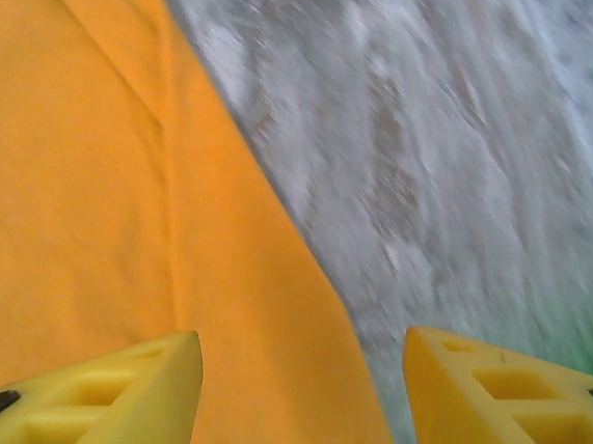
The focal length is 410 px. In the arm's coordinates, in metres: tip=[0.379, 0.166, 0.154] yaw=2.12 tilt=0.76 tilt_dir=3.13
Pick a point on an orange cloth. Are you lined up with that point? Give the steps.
Orange cloth: at (128, 221)
Where the gripper would land, going straight down: (188, 308)
Error right in the image: about -0.031 m
Error up in the image: about 0.043 m
Image right, in the arm's axes = (cos(yaw), sin(yaw)) = (cos(2.12), sin(2.12)) = (-0.522, 0.853)
Image up, in the arm's axes = (-sin(yaw), cos(yaw)) = (-0.853, -0.522)
Move = error right * image right + error up * image up = -0.031 * (-0.522, 0.853) + 0.043 * (-0.853, -0.522) = (-0.020, -0.049) m
New position = tip + move = (0.379, 0.166) + (-0.020, -0.049) = (0.359, 0.117) m
Length of the move = sqrt((-0.020)^2 + (-0.049)^2) = 0.053 m
Lined up (within 0.02 m)? 0.053 >= 0.02, so no
